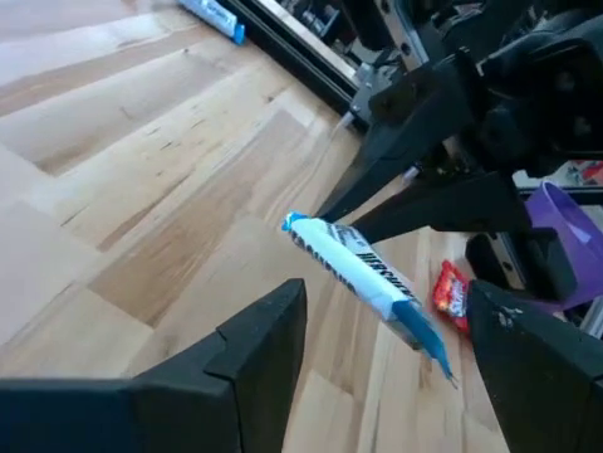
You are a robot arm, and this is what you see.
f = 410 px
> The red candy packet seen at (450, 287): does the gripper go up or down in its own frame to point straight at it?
down
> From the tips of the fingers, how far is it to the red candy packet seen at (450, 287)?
12.2 inches
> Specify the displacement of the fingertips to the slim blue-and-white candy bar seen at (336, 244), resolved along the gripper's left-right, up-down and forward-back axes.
0.6 inches to the left; 0.5 inches up; 0.4 inches forward
